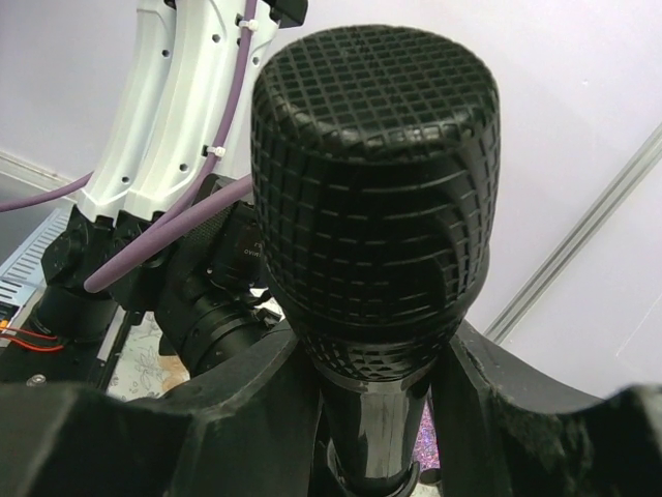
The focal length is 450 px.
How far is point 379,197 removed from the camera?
0.068 meters

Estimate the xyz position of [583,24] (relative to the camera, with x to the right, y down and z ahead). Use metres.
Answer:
(0.417, -0.370, 0.697)

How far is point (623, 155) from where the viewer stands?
0.822 m

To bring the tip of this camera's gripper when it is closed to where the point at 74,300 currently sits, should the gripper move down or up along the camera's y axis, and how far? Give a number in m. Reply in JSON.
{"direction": "down", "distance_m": 0.028}

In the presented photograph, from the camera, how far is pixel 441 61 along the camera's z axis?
0.249 feet

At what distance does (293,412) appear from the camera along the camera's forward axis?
97 mm

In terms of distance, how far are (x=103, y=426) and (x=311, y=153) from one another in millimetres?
44

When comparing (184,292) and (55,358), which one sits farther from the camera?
(55,358)

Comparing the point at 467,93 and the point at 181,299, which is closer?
the point at 467,93

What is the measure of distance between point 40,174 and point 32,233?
16.0 cm

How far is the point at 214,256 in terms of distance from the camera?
280mm

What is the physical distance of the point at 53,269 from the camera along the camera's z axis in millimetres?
411

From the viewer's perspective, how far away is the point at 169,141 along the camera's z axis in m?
0.329

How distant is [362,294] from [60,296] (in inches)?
17.05

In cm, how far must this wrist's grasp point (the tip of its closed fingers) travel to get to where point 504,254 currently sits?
82.2

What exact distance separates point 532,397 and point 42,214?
0.684m

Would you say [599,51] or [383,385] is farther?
[599,51]

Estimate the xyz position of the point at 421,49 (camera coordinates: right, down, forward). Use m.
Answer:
(0.016, -0.036, 0.079)

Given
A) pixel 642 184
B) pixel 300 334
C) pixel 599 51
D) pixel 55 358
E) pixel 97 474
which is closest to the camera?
pixel 97 474

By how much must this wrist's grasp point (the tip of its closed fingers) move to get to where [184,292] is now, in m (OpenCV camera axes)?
(-0.105, 0.008, 0.142)

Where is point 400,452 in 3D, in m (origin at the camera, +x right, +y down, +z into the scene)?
(0.021, 0.062, 0.134)

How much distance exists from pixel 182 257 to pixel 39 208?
1.458 feet

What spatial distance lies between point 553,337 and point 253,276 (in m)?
0.775

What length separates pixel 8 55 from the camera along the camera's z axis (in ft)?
2.084

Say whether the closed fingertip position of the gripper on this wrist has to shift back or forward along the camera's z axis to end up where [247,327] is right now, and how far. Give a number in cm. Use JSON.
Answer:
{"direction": "forward", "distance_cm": 11.9}

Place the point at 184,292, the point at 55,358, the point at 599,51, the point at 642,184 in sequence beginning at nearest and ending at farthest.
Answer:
the point at 184,292 < the point at 55,358 < the point at 599,51 < the point at 642,184

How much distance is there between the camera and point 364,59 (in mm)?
78
